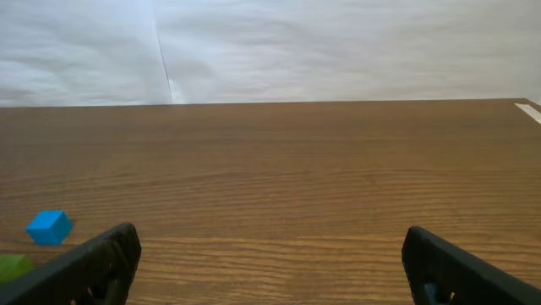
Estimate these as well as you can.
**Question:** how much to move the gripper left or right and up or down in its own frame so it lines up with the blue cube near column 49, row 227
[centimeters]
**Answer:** left: 24.3; down: 13.7

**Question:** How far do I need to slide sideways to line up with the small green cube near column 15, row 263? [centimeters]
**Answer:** left: 24.0

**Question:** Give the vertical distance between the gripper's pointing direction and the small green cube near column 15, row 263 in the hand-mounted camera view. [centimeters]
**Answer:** down: 13.8

